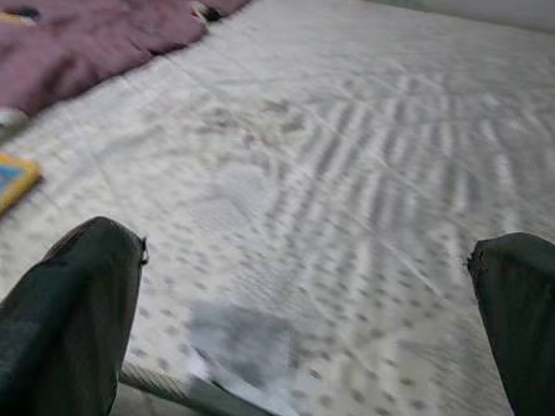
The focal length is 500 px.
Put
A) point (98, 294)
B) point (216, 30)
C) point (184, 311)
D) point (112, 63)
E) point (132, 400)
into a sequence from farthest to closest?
point (216, 30), point (112, 63), point (184, 311), point (132, 400), point (98, 294)

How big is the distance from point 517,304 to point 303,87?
69.4 centimetres

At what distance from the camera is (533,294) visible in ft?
0.263

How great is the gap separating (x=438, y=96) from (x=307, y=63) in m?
0.219

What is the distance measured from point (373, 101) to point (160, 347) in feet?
1.736

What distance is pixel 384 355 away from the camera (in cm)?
33.4

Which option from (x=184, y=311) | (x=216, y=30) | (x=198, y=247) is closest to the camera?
(x=184, y=311)

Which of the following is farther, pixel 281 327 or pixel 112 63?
pixel 112 63

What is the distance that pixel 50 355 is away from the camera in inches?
2.32

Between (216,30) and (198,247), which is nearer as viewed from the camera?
(198,247)

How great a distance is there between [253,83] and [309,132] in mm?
168

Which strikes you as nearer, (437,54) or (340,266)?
(340,266)

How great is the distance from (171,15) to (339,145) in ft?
1.678

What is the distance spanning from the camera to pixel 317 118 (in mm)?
664

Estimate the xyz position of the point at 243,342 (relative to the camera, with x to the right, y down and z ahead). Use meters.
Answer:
(-0.020, 0.080, 0.299)

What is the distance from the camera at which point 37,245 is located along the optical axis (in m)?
0.391

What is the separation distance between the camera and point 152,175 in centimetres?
49.7

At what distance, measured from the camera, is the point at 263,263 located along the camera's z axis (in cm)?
39.9

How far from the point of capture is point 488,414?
30.5cm

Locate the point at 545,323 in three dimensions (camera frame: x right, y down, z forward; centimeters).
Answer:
(4.1, 1.8, 7.7)

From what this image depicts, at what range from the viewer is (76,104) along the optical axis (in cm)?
61.6

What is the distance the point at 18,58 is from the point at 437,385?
0.631 metres

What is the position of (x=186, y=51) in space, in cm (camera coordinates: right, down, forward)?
(-15.0, -25.7, 83.9)
